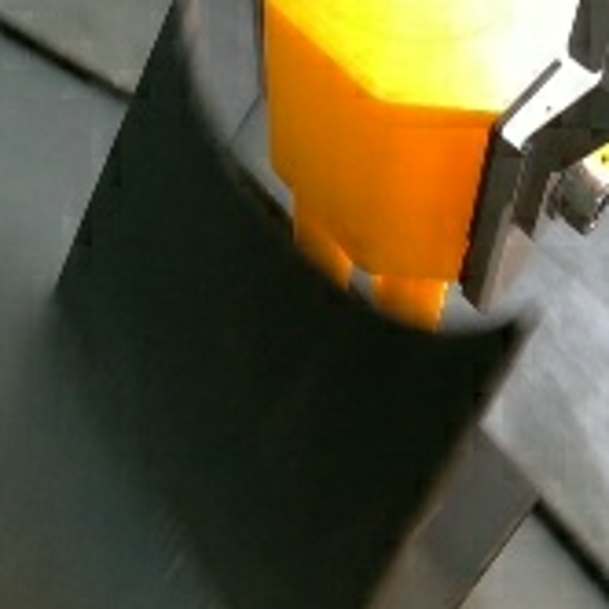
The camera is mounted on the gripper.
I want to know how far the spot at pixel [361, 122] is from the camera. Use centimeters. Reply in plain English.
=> That's 15.4 centimeters.
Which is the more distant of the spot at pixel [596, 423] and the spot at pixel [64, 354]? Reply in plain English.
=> Probably the spot at pixel [596, 423].
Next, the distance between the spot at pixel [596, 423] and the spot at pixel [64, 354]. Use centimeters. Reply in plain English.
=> Roughly 28.4 centimeters in a straight line.
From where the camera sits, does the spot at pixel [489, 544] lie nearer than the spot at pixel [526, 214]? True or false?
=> false
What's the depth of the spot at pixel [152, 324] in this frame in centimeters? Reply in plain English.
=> Maybe 15.0 centimeters.
